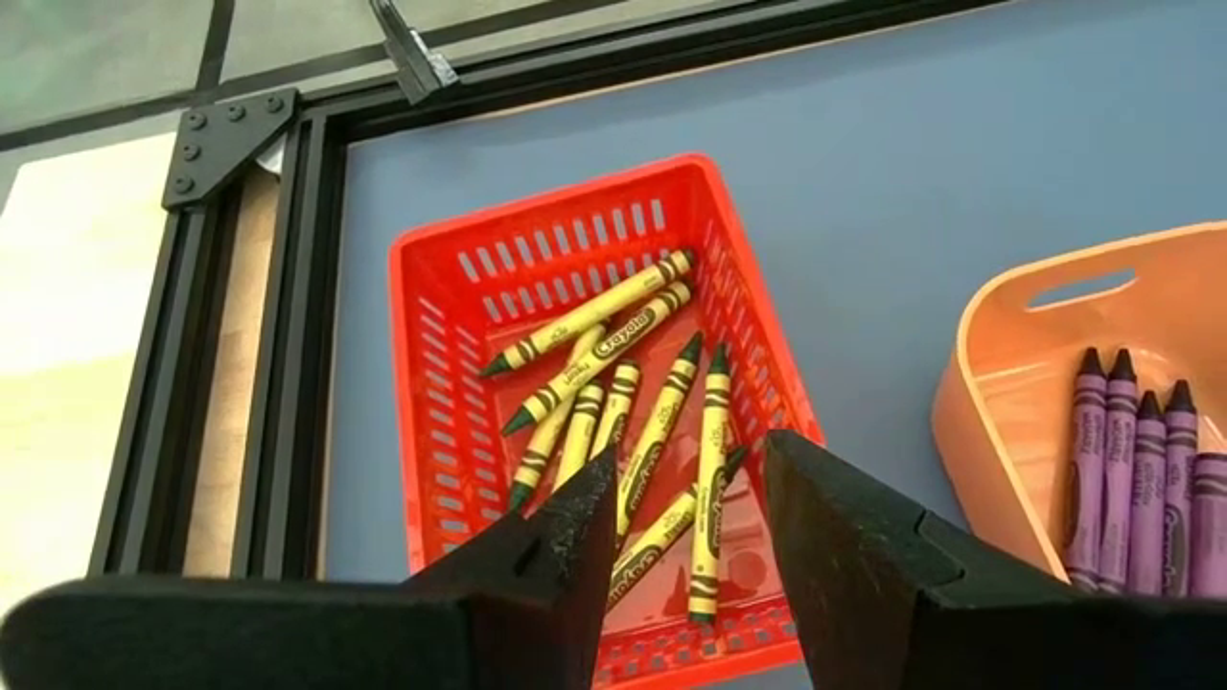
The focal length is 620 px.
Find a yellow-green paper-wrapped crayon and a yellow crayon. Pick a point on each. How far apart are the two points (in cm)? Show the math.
Yellow-green paper-wrapped crayon: at (658, 428), depth: about 22.1 cm
Yellow crayon: at (675, 265), depth: about 23.5 cm
Difference across the image: about 6.0 cm
Depth difference = 23.5 - 22.1 = 1.4 cm
Distance = sqrt(difference across the image^2 + depth difference^2) = sqrt(6.0^2 + 1.4^2) = 6.2 cm
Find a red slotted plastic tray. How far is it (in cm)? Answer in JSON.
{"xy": [495, 267], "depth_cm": 23.7}
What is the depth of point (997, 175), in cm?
25.8
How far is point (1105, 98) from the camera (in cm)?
26.6
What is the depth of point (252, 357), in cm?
26.9
